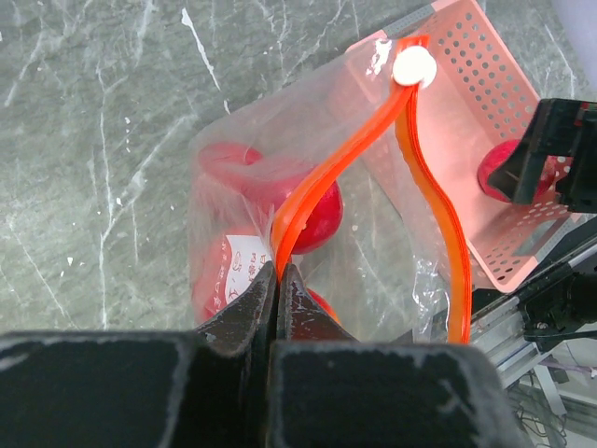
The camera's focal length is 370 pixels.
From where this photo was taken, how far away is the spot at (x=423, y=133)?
The spot at (x=423, y=133) sits about 46.9 cm away.
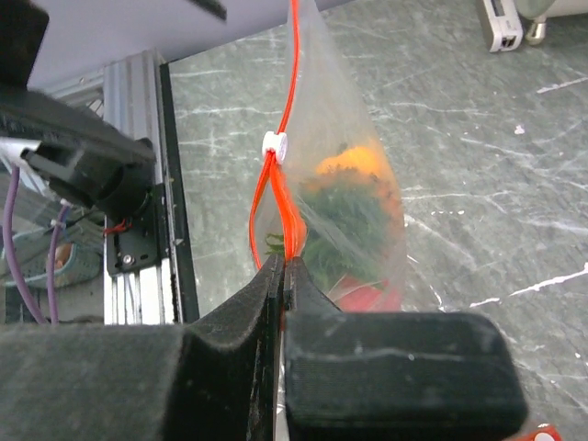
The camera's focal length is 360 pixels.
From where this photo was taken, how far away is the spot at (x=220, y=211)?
The spot at (x=220, y=211) sits about 46.8 cm away.
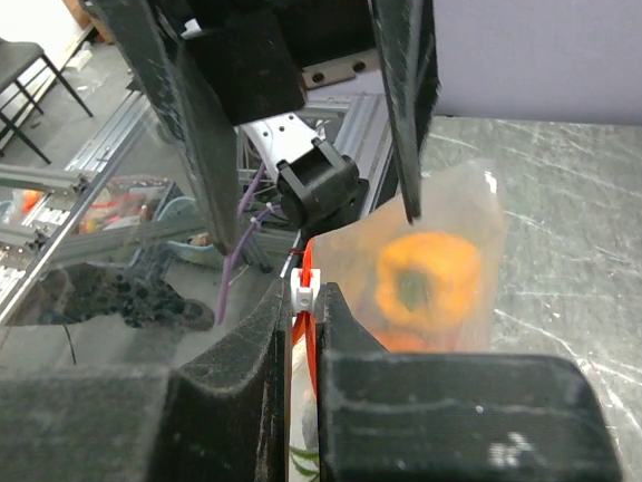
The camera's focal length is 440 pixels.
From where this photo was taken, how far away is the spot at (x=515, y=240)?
The spot at (x=515, y=240) sits about 53.4 cm away.
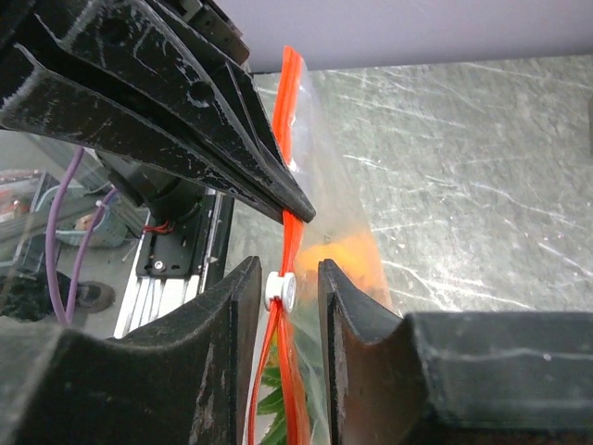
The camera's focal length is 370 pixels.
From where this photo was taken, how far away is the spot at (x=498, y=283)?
The spot at (x=498, y=283) sits about 39.4 cm away.
